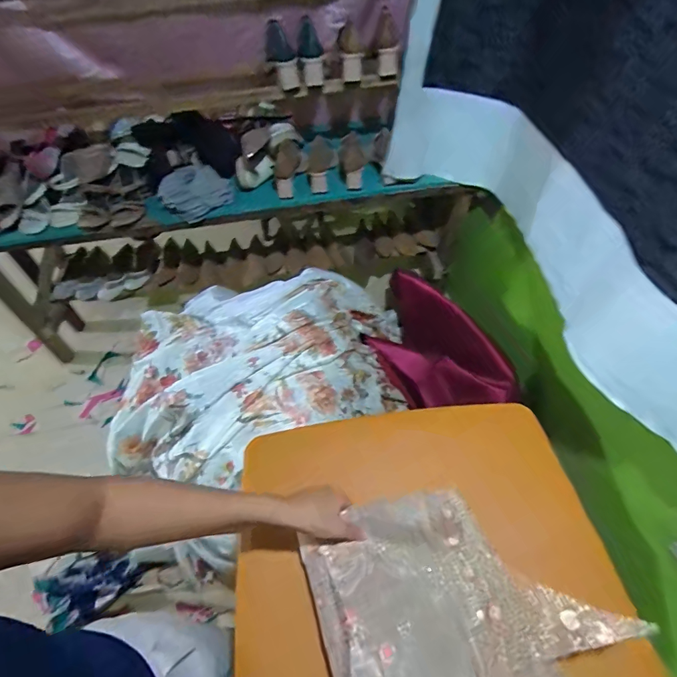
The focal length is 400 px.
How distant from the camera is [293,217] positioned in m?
2.007

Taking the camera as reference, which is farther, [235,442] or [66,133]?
[66,133]

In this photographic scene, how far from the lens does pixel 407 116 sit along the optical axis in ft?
3.624

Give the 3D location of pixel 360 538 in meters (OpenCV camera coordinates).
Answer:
(0.028, 0.246, 0.489)

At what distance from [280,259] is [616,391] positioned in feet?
4.044

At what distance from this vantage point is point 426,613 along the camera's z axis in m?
0.433

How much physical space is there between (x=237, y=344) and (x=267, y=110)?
0.845m

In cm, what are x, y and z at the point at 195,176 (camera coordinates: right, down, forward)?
(-43.5, -49.2, 120.4)

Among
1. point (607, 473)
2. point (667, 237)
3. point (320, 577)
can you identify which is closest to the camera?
point (320, 577)

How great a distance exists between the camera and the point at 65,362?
1.658 metres

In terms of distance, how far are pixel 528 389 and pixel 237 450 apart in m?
0.901

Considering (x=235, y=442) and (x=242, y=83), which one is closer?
(x=235, y=442)

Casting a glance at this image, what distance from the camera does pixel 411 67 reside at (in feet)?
3.344

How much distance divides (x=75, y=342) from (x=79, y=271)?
30.6 cm

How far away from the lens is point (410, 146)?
46.26 inches

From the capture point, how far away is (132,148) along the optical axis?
4.052ft

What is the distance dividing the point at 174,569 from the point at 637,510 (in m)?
1.242

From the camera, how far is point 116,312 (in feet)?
6.030

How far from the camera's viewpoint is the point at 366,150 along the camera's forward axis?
1.223m

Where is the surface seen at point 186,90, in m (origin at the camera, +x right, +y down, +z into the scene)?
(-0.429, -0.702, 1.126)

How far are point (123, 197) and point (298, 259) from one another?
0.659m

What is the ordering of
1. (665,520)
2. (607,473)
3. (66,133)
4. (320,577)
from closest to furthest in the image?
(320,577) < (665,520) < (607,473) < (66,133)

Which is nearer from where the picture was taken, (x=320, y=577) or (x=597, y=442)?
(x=320, y=577)
